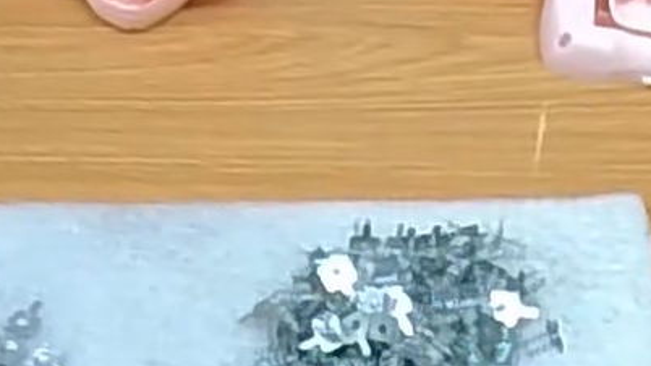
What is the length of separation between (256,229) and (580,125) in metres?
0.134

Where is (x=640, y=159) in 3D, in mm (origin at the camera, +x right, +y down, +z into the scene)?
(114, -9, 410)

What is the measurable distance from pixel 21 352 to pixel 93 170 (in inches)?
3.39

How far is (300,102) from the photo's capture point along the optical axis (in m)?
0.423

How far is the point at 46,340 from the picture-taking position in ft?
1.127

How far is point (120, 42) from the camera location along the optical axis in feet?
1.438

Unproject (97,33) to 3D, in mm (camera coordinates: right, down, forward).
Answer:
(-92, -60, 441)

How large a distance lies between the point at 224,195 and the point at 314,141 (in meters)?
0.044

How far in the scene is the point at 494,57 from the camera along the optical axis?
441 mm

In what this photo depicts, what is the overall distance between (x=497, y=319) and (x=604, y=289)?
0.138ft

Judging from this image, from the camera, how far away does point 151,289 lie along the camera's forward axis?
358 millimetres

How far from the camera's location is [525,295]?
35.3 centimetres

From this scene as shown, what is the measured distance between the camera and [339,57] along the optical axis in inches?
17.32

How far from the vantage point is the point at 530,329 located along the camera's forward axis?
1.131 ft

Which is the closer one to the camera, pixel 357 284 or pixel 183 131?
pixel 357 284

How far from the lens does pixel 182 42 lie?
0.440 metres

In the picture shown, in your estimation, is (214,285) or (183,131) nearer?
(214,285)

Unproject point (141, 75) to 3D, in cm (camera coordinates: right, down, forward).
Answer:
(-7.2, -4.2, 42.9)

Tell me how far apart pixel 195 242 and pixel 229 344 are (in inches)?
1.60

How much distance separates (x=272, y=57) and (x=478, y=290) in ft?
0.461
